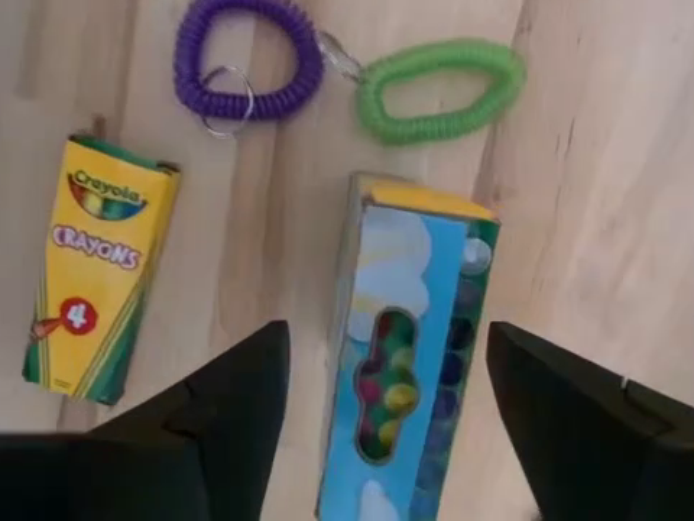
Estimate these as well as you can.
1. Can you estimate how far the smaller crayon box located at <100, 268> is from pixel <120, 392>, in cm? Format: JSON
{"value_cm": 5.9}
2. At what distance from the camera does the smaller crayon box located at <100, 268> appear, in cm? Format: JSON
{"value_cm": 17.1}
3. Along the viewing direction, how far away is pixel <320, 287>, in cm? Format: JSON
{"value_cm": 19.0}
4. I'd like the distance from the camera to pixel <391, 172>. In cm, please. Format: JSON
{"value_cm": 18.0}
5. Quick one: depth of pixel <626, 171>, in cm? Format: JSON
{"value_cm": 18.2}
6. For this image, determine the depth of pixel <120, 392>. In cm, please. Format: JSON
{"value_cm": 19.7}
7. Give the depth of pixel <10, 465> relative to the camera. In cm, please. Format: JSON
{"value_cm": 3.5}
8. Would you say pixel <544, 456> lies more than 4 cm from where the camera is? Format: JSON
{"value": true}
